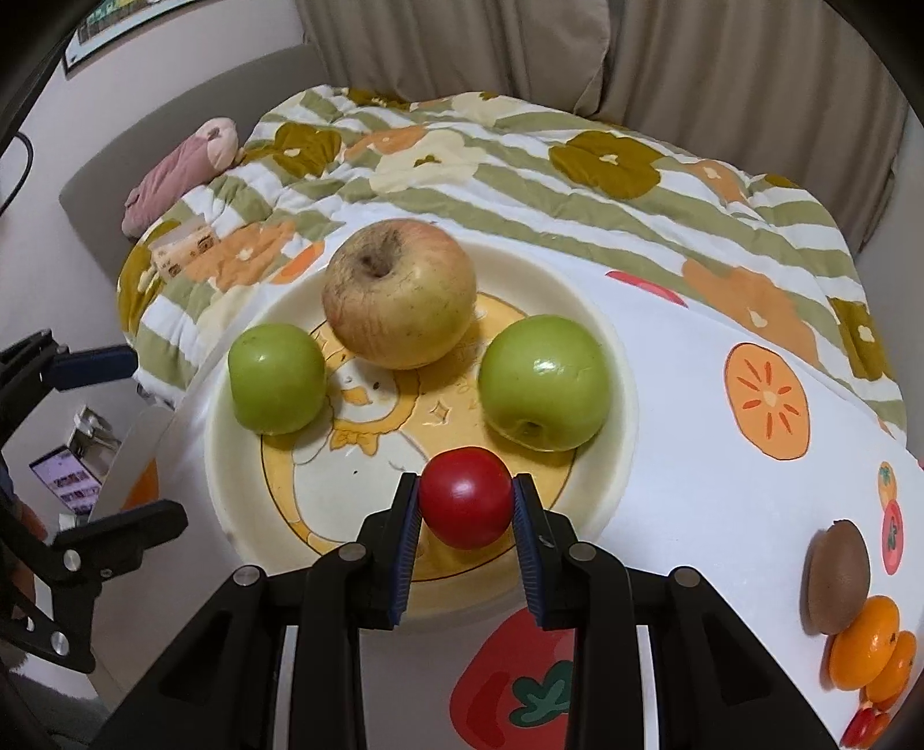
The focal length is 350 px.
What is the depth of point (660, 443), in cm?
15.4
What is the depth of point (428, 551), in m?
0.13
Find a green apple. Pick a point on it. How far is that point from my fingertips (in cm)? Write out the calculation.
Where the fingertips would meet: at (465, 491), depth: about 12.9 cm
Green apple: at (543, 378), depth: about 12.0 cm
Forward = object depth - fingertip depth = 12.0 - 12.9 = -0.9 cm
Right of the fingertips: about 2.7 cm
Down from the fingertips: about -4.2 cm
Straight-line distance = sqrt(forward^2 + right^2 + down^2) = sqrt((-0.9)^2 + 2.7^2 + (-4.2)^2) = 5.1 cm
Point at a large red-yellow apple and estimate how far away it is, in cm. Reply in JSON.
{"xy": [399, 285], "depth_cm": 12.9}
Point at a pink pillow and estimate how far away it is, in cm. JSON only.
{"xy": [209, 149], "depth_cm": 52.7}
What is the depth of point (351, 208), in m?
0.61
